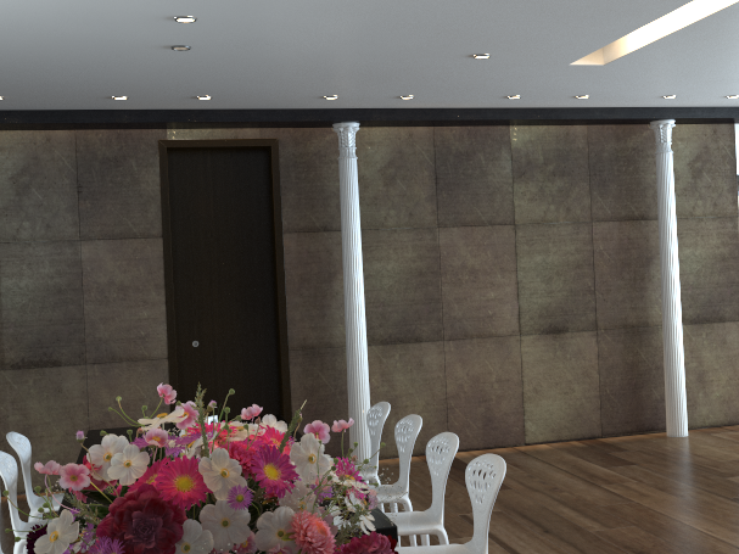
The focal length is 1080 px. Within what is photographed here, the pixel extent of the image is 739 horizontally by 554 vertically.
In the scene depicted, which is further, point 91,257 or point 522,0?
point 91,257

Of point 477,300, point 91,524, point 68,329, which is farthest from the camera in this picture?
point 477,300

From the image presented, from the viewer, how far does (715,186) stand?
398 inches

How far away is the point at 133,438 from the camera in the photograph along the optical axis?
21.1ft

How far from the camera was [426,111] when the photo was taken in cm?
909

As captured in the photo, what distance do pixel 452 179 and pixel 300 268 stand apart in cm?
157

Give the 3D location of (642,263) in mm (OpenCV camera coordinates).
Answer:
(2551, -125, 9943)

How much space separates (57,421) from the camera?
8906 millimetres

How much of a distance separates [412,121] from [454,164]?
696 mm

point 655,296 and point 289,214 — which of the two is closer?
point 289,214

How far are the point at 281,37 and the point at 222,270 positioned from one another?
3550 mm

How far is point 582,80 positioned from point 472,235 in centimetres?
206

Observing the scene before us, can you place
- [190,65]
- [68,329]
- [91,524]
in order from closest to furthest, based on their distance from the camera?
[91,524] → [190,65] → [68,329]

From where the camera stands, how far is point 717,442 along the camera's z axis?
926 cm

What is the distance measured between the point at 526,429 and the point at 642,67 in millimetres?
3635

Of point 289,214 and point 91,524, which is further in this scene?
point 289,214

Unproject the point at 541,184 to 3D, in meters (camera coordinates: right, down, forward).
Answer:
(1.56, -0.84, 9.75)

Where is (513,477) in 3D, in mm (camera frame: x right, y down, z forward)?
(1108, 1548, 8276)

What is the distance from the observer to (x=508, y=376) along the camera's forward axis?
9.67m

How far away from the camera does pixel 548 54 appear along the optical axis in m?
6.94

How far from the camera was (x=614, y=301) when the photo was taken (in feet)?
32.4

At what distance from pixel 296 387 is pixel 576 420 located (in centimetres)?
259

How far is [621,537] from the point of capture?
6294 mm
